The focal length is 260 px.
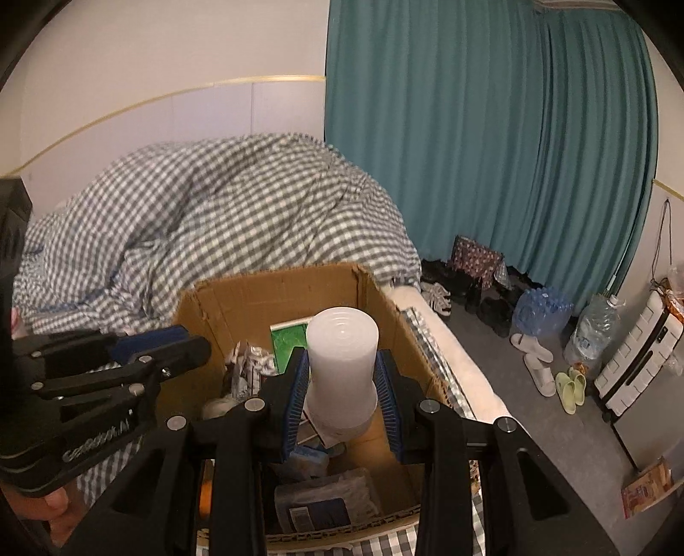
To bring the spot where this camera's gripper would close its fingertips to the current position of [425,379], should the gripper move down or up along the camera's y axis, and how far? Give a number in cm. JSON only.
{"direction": "down", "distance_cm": 3.4}

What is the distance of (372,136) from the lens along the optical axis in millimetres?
1175

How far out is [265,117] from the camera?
3.185 ft

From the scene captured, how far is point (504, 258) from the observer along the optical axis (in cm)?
163.9

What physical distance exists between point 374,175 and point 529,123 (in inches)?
49.25

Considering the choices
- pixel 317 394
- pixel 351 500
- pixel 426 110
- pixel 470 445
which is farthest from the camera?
pixel 426 110

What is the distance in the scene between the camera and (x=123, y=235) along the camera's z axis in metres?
0.325

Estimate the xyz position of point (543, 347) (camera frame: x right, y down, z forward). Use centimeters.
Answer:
(114.5, 34.2, 114.4)

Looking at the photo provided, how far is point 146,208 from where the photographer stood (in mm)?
333

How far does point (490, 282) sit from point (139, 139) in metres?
2.259

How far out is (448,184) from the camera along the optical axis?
56.24 inches

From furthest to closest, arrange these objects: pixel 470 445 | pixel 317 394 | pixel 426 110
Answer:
pixel 426 110, pixel 317 394, pixel 470 445

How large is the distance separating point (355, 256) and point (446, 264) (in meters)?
1.444

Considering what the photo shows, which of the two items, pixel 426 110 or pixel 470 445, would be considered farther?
pixel 426 110

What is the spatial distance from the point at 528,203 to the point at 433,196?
87.1 centimetres

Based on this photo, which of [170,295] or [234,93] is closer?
[170,295]

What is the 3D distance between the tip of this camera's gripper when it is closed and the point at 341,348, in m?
0.028

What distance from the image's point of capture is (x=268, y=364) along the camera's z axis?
1.071ft

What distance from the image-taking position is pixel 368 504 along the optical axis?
165mm

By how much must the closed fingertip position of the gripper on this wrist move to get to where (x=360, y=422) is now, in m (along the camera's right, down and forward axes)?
(0.009, 0.040, 0.005)

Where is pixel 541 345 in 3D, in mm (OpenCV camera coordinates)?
(1132, 332, 1156)

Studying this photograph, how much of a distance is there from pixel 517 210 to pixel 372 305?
190.7 cm

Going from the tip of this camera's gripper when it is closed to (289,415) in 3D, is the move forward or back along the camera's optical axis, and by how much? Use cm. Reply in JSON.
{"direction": "back", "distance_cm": 5.4}

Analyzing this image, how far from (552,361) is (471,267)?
82.1 centimetres

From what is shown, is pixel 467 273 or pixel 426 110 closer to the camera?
pixel 426 110

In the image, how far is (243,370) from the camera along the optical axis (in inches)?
11.92

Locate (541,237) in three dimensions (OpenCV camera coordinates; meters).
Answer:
(1.548, -0.381, 1.593)
